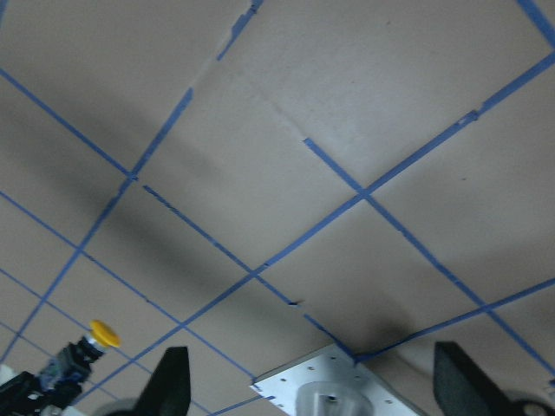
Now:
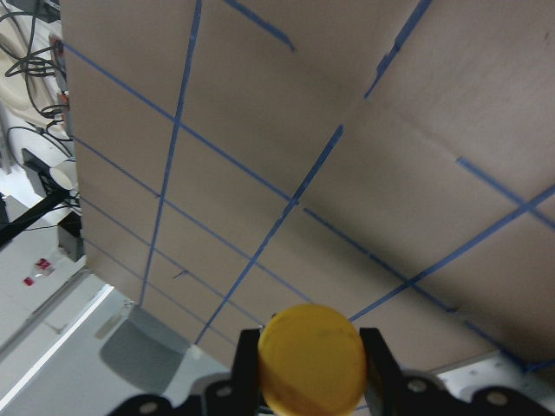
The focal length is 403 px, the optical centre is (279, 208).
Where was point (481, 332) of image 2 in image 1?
[317, 324]
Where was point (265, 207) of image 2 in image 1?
[98, 183]
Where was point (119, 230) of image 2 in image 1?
out of view
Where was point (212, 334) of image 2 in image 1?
[24, 345]
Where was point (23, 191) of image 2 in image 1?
out of view
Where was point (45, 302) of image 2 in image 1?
out of view
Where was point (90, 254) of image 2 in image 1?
out of view
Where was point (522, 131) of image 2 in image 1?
[364, 114]
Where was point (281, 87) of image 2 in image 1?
[124, 34]
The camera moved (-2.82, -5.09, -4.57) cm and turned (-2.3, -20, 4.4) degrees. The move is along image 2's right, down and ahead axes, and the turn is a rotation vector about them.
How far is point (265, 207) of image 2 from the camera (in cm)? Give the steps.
Match in image 1: (98, 183)
Lens distortion: small
With the camera's turn undone = (98, 183) rotated by (2.3, 20, -4.4) degrees = (247, 177)
Disparity in y = 177 − 207 = -30 px
Pixels from centre = 177 − 208 = -31 px
Depth = (focal length × move down − pixels from centre × move ahead) ÷ disparity = (403 × (-5.09) − (-31) × (-4.57)) ÷ (-30) = (-2051.27 − 141.67) ÷ (-30) = -2192.94 ÷ (-30) = 73.1 cm
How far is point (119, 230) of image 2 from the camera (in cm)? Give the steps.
Match in image 1: out of view, so can't triangulate
Estimated depth ≈ 109.7 cm
